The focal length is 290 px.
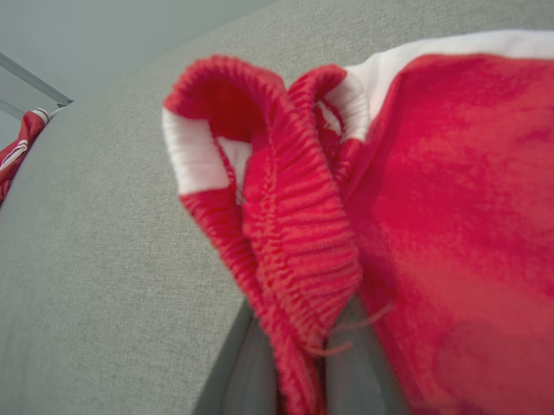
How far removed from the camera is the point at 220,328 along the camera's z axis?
0.16 meters

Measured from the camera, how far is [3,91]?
84.0 centimetres

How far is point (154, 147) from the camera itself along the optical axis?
10.58 inches

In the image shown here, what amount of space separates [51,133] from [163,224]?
1.299 feet

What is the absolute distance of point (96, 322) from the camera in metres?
0.21

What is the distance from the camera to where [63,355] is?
225 mm

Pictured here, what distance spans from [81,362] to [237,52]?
29.8 centimetres

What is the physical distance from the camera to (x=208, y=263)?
0.18 metres

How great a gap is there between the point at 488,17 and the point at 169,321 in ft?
0.89

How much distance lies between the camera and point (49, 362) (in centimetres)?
23.2

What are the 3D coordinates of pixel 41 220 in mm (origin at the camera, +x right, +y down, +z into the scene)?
(-270, 15, 332)

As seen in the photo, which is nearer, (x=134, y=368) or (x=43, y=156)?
(x=134, y=368)

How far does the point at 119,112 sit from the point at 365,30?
0.30 meters

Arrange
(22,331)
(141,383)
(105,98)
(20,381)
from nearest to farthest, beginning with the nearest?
(141,383)
(20,381)
(22,331)
(105,98)

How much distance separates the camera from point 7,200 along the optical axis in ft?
1.46

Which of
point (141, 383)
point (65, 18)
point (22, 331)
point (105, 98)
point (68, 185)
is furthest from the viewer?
point (65, 18)

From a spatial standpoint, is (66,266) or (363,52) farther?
(66,266)

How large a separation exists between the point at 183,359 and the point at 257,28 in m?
0.30

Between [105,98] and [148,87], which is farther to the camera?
[105,98]

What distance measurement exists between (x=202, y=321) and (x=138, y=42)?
0.79m

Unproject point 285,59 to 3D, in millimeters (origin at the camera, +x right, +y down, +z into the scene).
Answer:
(7, -123, 234)

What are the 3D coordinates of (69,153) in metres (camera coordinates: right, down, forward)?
(-0.269, -0.071, 0.374)

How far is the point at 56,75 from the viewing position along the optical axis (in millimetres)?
865
